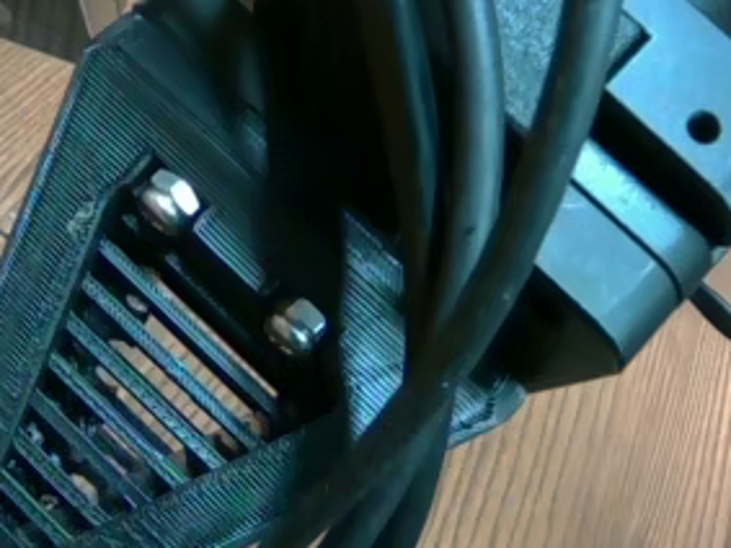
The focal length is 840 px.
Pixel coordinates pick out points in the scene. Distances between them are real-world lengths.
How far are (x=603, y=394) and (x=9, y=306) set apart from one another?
19.40 inches

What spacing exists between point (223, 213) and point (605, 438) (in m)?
0.475

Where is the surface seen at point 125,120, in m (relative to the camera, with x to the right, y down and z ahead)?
(-0.027, -0.017, 0.094)

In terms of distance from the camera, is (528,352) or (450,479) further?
(450,479)

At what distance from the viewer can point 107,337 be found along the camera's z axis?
0.319 ft

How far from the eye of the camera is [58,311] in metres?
0.094

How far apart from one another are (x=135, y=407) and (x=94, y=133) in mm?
32

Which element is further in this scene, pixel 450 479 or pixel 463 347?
pixel 450 479

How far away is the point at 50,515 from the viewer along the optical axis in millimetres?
95

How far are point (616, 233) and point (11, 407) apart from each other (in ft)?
0.223

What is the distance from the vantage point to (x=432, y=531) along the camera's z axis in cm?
44.1

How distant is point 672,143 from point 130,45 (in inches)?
2.27

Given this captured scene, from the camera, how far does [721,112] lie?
0.079 metres

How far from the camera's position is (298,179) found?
0.095 m

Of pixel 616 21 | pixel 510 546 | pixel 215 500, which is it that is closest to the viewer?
pixel 616 21

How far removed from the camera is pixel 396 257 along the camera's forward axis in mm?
94

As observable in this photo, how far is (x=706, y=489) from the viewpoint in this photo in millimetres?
542

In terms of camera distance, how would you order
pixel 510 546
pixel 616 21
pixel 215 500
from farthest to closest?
pixel 510 546 > pixel 215 500 > pixel 616 21

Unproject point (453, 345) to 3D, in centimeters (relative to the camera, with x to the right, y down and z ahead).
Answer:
(0.8, 0.7, 8.0)

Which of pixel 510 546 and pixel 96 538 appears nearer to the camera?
pixel 96 538

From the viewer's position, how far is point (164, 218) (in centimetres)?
9.3

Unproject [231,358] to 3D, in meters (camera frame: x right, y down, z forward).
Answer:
(-0.016, 0.010, 0.097)

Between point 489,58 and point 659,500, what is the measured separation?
19.64 inches
